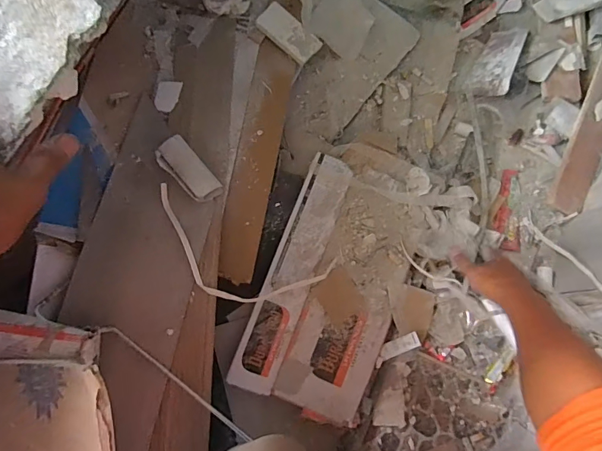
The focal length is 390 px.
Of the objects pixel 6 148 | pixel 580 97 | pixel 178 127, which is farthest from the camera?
pixel 580 97

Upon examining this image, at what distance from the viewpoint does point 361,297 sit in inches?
26.03

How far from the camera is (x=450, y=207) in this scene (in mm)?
699

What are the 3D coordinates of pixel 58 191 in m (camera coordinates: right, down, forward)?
(-0.330, -0.047, 0.527)

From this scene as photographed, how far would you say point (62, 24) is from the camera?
307mm

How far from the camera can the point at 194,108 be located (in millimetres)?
605

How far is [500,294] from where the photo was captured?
0.542 metres

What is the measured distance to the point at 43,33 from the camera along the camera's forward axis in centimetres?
30.3

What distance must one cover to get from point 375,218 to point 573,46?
0.552m

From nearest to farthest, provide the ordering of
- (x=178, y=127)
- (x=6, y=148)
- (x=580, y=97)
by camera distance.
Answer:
(x=6, y=148) → (x=178, y=127) → (x=580, y=97)

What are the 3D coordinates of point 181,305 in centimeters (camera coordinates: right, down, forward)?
(-16.5, 11.1, 53.5)

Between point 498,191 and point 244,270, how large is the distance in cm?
50.9

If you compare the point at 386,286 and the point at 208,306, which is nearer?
the point at 208,306

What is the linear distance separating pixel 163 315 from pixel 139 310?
0.109 ft

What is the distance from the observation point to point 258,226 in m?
0.627

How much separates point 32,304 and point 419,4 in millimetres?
919

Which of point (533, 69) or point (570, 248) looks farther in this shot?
point (533, 69)

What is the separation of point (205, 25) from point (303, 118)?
0.730ft

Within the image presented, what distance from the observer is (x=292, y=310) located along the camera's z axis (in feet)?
2.081

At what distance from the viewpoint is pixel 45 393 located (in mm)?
378

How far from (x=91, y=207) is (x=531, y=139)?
0.801 metres

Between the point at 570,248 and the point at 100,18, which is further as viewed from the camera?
the point at 570,248

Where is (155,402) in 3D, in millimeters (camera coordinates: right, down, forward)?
(-195, 236, 517)
